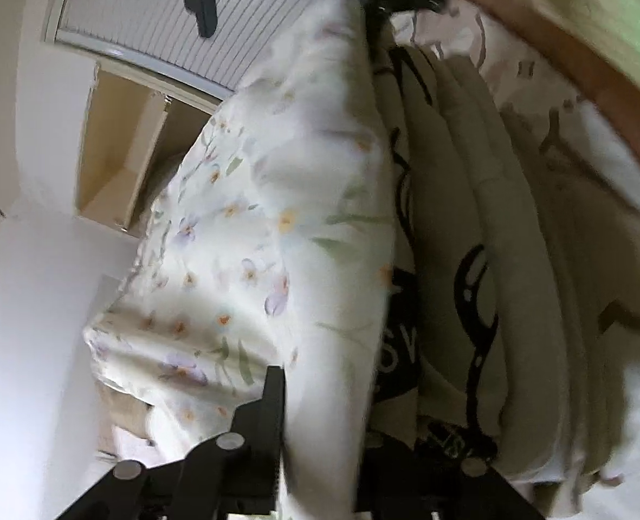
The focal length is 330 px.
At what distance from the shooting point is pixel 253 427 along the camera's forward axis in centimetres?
8.3

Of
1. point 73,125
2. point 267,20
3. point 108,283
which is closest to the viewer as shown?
point 267,20

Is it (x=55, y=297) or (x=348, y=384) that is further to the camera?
(x=55, y=297)

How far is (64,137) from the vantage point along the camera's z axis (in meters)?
0.853

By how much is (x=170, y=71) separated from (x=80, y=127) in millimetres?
402

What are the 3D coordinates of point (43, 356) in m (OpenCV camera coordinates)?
(-1.011, 0.329, 0.875)

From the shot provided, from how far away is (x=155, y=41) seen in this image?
2.203ft

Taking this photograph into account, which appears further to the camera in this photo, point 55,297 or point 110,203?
point 110,203

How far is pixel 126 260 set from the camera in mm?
1267

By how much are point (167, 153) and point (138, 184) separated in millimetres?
271

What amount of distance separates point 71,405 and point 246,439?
125.9 centimetres

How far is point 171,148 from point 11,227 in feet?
2.619

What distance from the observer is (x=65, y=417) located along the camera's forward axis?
83.2 centimetres

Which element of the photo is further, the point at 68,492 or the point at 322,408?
the point at 68,492

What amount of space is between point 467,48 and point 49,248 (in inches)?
59.34

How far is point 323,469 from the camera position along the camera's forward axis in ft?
0.233

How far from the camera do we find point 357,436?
0.074 meters

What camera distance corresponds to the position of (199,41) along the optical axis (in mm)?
696

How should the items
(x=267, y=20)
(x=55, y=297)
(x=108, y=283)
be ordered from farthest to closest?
(x=108, y=283), (x=55, y=297), (x=267, y=20)

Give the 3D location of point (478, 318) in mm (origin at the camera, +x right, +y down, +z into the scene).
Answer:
(60, 21, 114)

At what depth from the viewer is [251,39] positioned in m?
0.710

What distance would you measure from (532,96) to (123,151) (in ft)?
5.208

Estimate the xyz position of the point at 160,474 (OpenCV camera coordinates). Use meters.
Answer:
(-0.037, 0.050, 0.060)
